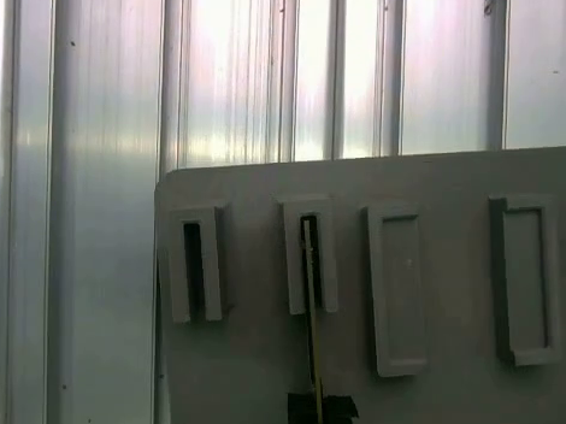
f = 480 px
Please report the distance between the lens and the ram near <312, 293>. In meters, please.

roughly 0.158 meters

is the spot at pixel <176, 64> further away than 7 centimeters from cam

yep

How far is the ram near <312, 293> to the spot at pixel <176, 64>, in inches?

roughly 3.9 inches

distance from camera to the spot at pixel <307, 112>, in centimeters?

roughly 17.9 centimeters

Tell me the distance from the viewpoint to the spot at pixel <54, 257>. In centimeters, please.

roughly 17.6 centimeters

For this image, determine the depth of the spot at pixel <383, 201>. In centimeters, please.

roughly 16.8 centimeters

